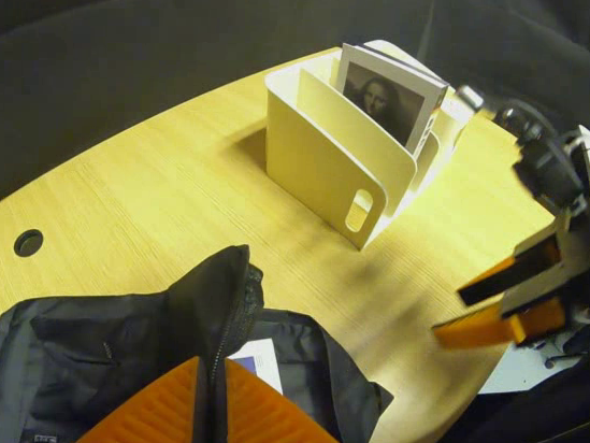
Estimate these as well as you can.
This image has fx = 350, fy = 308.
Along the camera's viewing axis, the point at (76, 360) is 28.0 centimeters out.
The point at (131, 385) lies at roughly 27.8 centimeters from the camera.
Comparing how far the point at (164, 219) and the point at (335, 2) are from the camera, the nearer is the point at (164, 219).
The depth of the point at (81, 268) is 42.2 centimeters.
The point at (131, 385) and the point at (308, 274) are 28.3 centimeters apart.
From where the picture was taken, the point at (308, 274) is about 47.5 centimeters away.
